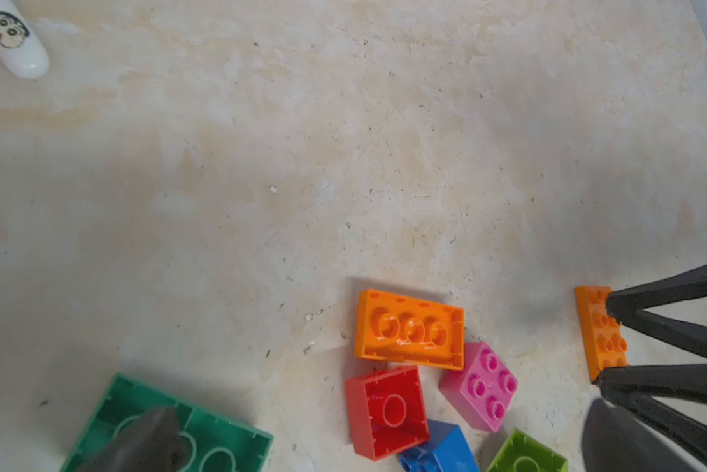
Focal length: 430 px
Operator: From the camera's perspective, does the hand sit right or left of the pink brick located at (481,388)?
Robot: left
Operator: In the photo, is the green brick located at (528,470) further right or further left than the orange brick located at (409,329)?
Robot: right
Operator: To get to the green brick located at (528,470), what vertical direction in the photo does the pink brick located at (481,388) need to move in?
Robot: down
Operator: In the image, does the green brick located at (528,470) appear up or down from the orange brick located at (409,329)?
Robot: down
